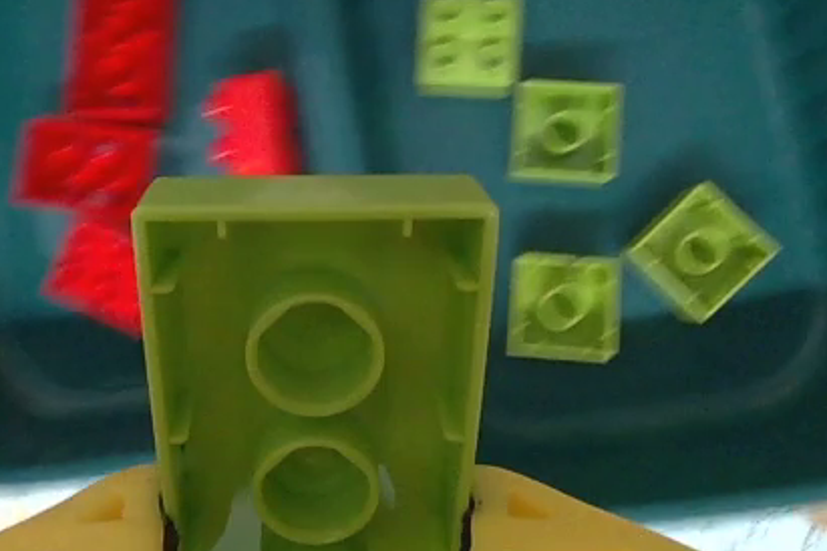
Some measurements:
Input: Does the light green brick at column 703, row 250 come in narrower than 1 cm?
[1] Yes
[2] No
Output: [2] No
Input: Picture the camera frozen in place: which way must the light green brick at column 703, row 250 move to reach the horizontal centre of the image?
[1] left
[2] right
Output: [1] left
